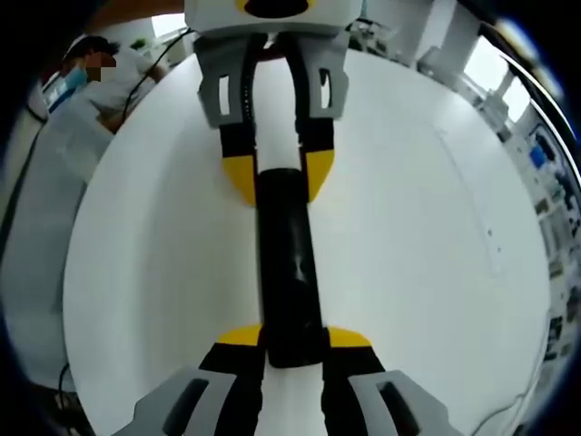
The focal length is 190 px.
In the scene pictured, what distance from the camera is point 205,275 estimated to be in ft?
0.451

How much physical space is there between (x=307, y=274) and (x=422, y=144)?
259 mm

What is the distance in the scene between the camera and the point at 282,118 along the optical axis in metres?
0.208

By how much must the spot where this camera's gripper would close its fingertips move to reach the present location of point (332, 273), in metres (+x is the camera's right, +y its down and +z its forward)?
(0.020, -0.023, 0.016)

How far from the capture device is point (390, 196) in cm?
17.3

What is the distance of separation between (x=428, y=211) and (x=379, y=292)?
111 mm

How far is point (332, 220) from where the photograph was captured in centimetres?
16.0

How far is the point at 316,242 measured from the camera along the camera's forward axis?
0.152 m

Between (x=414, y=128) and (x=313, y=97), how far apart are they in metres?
0.239

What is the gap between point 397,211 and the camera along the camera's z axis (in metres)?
0.168

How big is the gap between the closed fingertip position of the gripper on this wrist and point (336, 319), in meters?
0.024

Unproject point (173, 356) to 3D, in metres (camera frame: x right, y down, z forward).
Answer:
(-0.096, 0.101, 0.110)

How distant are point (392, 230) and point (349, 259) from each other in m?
0.053

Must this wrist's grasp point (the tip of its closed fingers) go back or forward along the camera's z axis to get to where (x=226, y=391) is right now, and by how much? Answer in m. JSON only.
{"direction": "back", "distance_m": 0.083}

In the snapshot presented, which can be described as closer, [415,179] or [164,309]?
[164,309]

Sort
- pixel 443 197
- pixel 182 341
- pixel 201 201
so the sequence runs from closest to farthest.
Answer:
1. pixel 182 341
2. pixel 201 201
3. pixel 443 197

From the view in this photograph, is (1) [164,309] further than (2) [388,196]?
No

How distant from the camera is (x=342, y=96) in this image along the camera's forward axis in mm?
100

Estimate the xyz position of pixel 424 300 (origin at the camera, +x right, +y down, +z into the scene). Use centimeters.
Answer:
(12.1, 6.2, 13.7)

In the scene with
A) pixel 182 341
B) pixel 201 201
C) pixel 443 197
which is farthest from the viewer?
pixel 443 197

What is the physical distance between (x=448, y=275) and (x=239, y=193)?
0.740ft

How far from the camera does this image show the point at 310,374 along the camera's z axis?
115mm

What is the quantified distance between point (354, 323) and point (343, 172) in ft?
0.458

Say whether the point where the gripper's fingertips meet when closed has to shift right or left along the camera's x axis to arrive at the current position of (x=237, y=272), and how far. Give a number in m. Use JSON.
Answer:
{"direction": "left", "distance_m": 0.053}

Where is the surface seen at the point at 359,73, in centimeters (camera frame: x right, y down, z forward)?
(15.0, -35.7, 29.9)

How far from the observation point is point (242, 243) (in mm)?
148
